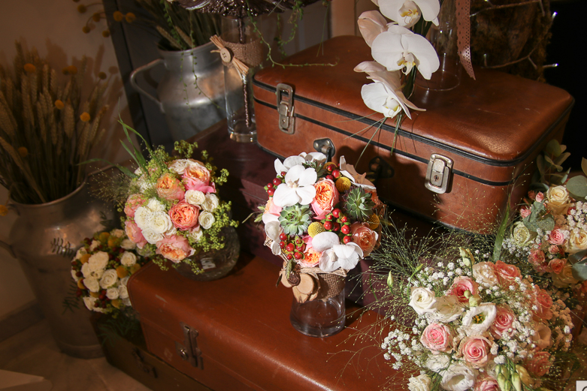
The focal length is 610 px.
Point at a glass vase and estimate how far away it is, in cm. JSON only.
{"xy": [238, 79], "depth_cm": 120.2}
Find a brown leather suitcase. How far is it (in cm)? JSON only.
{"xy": [427, 144], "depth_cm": 94.7}
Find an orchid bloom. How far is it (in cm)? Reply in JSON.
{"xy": [384, 91], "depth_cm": 91.8}
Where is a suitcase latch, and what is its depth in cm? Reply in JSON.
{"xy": [285, 107], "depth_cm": 106.7}
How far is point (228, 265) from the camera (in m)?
1.122
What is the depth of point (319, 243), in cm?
86.1
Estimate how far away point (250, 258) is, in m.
1.183
